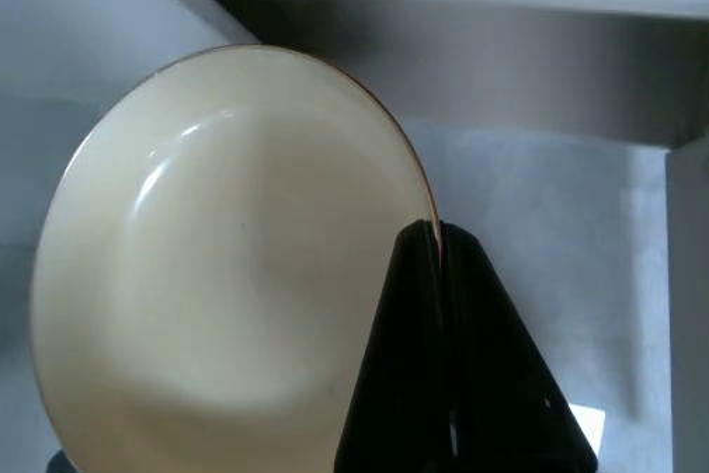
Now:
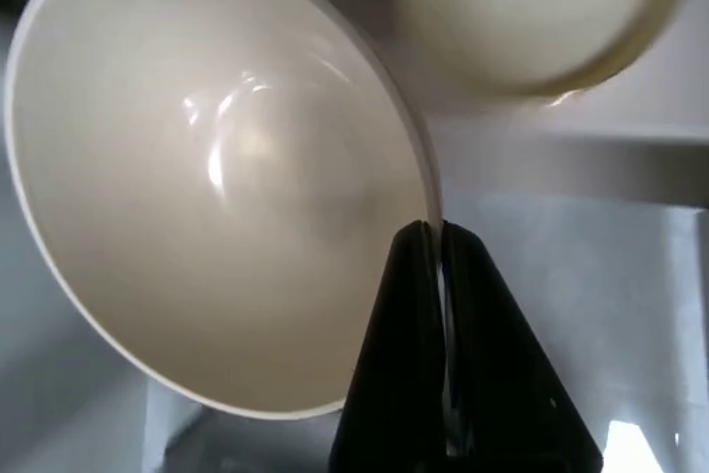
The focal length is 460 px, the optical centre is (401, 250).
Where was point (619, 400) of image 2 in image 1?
[580, 346]
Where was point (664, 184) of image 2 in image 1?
[638, 121]
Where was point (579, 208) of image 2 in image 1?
[548, 154]
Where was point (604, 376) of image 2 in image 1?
[566, 322]
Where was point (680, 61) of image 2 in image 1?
out of view
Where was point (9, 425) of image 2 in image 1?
out of view
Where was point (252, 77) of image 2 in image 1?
out of view
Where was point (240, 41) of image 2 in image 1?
out of view
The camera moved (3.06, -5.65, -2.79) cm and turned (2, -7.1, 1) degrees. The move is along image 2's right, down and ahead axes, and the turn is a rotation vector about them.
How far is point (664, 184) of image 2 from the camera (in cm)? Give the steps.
Match in image 1: (638, 121)
Lens distortion: small
With the camera's turn undone = (638, 121) rotated by (-2, 7.1, -1) degrees = (710, 124)
Parallax in y = 124 − 184 = -60 px
Pixels from centre = 124 − 250 = -126 px
Depth = (focal length × move down − pixels from centre × move ahead) ÷ parallax = (460 × (-5.65) − (-126) × (-2.79)) ÷ (-60) = (-2599 − 351.54) ÷ (-60) = -2950.54 ÷ (-60) = 49.2 cm
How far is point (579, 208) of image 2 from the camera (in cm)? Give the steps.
Match in image 1: (548, 154)
Lens distortion: small
With the camera's turn undone = (548, 154) rotated by (-2, 7.1, -1) degrees = (611, 163)
Parallax in y = 163 − 208 = -45 px
Pixels from centre = 163 − 250 = -87 px
Depth = (focal length × move down − pixels from centre × move ahead) ÷ parallax = (460 × (-5.65) − (-87) × (-2.79)) ÷ (-45) = (-2599 − 242.73) ÷ (-45) = -2841.73 ÷ (-45) = 63.1 cm
